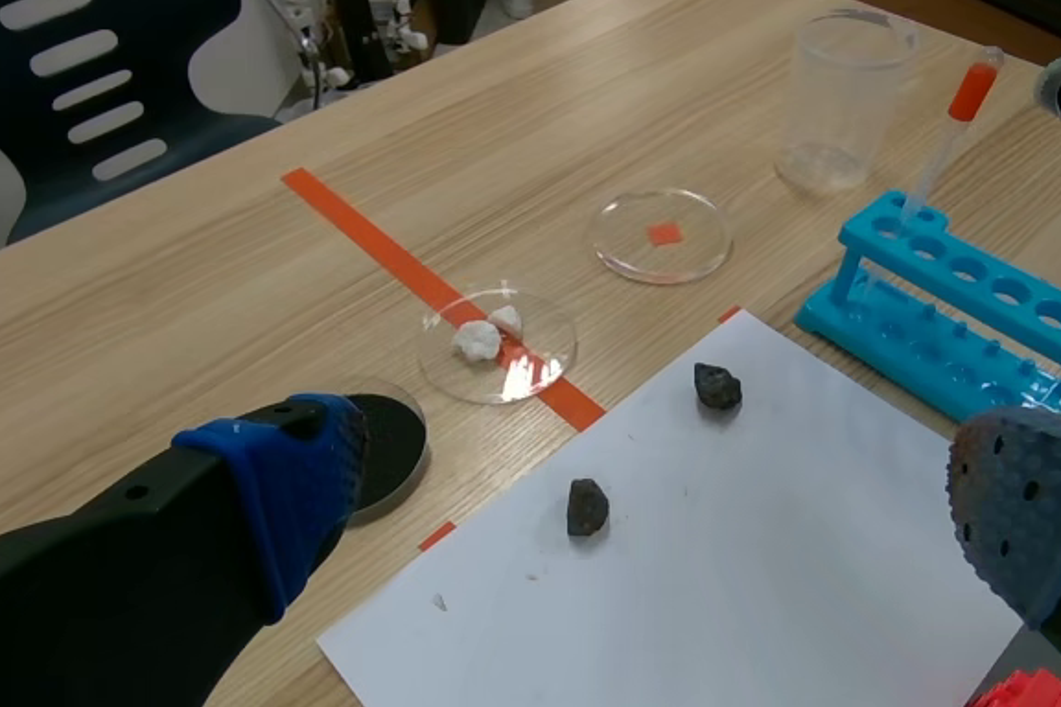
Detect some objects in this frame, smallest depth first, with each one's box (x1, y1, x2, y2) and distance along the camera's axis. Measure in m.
- dark gray rock: [567, 479, 610, 536]; 0.341 m
- dark gray rock: [694, 363, 742, 411]; 0.379 m
- white rock: [451, 320, 501, 363]; 0.406 m
- clear glass dish: [418, 285, 577, 405]; 0.410 m
- white rock: [488, 306, 523, 339]; 0.418 m
- clear plastic cup: [775, 9, 917, 193]; 0.433 m
- clear glass dish: [588, 188, 733, 285]; 0.478 m

